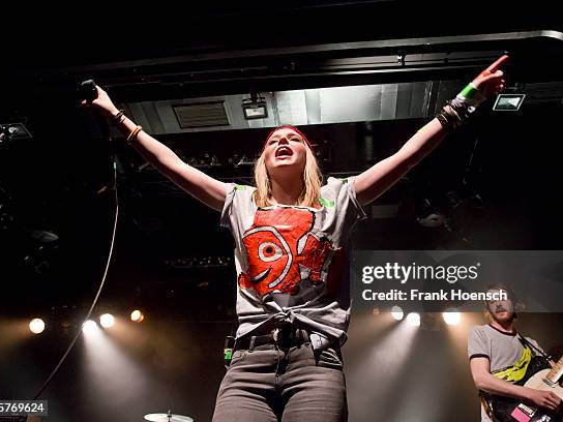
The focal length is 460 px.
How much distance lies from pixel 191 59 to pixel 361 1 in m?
1.36

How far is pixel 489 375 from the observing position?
10.9 ft

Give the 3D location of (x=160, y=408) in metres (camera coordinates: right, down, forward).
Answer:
(-1.77, 2.89, 6.84)

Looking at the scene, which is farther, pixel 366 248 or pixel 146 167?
pixel 366 248

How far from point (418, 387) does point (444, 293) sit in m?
1.40

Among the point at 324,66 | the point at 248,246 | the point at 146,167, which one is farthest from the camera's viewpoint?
the point at 146,167

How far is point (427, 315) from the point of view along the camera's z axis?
656 cm

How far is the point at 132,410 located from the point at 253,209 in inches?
247

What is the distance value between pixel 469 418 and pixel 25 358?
631 cm

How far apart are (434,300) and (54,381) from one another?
571cm

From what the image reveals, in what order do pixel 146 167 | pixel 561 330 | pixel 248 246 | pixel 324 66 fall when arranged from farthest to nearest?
pixel 561 330 > pixel 146 167 > pixel 324 66 > pixel 248 246

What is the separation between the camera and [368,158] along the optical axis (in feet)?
17.0

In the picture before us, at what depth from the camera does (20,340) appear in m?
6.76

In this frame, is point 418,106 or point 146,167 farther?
point 146,167

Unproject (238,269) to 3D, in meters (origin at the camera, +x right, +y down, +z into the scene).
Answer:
(-0.15, 0.21, 1.68)

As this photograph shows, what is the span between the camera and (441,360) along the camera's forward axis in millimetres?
6447

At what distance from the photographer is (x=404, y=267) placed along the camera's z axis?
20.1 ft

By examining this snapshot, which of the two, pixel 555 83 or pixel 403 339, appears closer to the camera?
pixel 555 83

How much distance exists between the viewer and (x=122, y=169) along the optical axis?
5221 millimetres

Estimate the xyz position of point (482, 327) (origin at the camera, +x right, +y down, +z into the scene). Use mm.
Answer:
(1621, 937, 3694)

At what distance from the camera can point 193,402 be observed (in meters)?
6.82

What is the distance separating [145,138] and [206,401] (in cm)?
587

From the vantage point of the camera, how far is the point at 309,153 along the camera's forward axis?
78.2 inches
